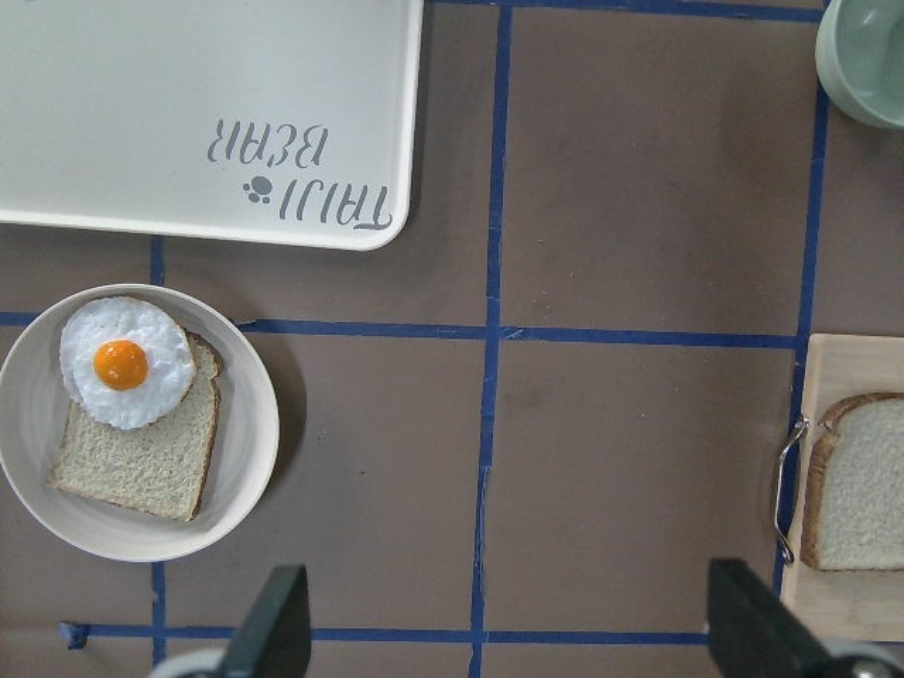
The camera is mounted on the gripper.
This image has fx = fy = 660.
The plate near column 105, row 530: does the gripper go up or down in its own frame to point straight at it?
Down

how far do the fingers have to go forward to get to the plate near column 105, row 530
0.301 metres

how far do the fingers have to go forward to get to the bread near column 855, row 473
0.317 metres

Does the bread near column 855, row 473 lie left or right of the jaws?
Right

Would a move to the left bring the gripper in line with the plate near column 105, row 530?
Yes

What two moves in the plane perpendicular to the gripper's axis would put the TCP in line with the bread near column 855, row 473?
Right 0.282 metres, down 0.077 metres

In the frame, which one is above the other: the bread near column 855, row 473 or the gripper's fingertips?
The bread near column 855, row 473

